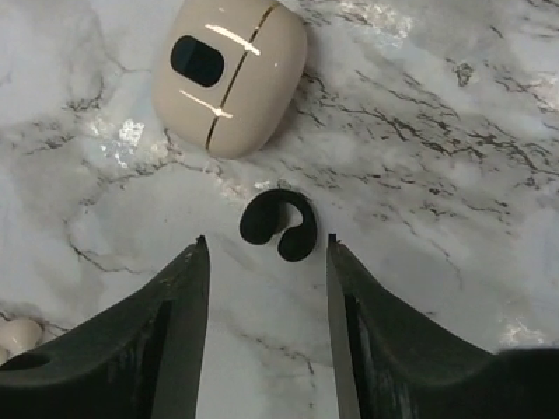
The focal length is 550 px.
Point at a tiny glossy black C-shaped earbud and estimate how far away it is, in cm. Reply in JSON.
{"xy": [279, 226], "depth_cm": 19.6}
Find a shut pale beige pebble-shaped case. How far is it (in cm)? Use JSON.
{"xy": [231, 63], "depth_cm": 16.7}
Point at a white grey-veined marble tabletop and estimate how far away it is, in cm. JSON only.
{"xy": [540, 58], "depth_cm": 16.6}
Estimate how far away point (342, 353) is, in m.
0.11
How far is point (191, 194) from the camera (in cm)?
20.5
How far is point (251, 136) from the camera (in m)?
0.17
